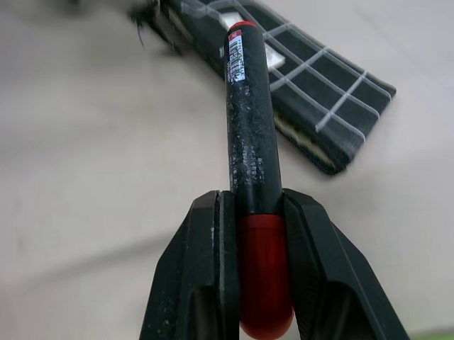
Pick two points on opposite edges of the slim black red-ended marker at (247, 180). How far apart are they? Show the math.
Real span ≈ 1.7 cm
Edges: (229, 182), (280, 178)
Span in the image = √((280 - 229)² + (182 - 178)²) = 51 px
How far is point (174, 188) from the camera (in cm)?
16.5
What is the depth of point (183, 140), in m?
0.184
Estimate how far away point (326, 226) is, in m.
0.069
